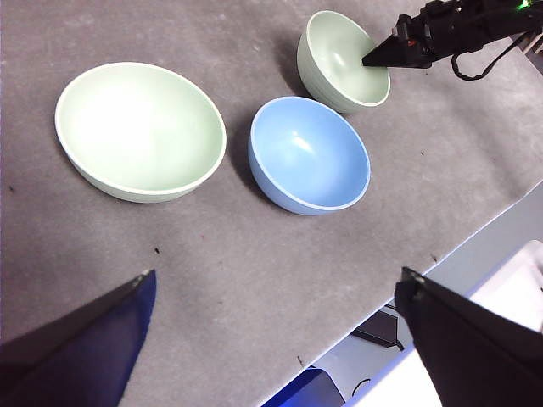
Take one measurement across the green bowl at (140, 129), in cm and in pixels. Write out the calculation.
True span ≈ 13.6 cm
Opposite edges: (61, 93), (215, 170)
Span in the image = sqrt((215 - 61)^2 + (170 - 93)^2) = 172 px
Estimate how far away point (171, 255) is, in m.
0.34
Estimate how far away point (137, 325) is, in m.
0.11
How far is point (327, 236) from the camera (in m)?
0.42
